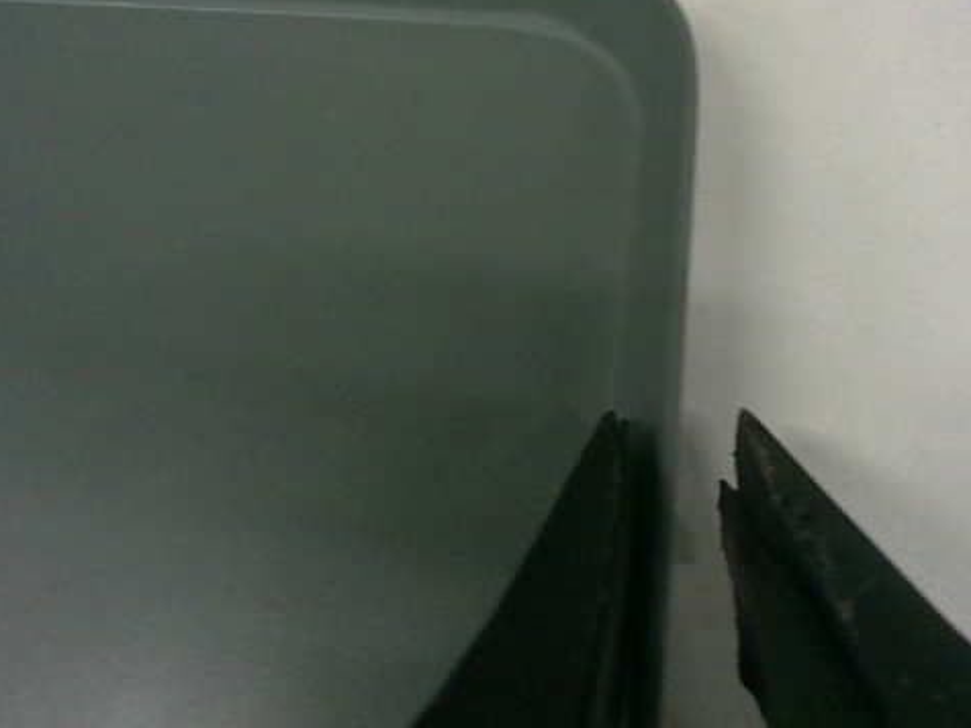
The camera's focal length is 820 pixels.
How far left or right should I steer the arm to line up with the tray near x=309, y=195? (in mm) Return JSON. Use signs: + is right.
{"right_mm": -56}
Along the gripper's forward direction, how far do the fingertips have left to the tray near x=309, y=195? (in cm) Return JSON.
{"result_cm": 4}
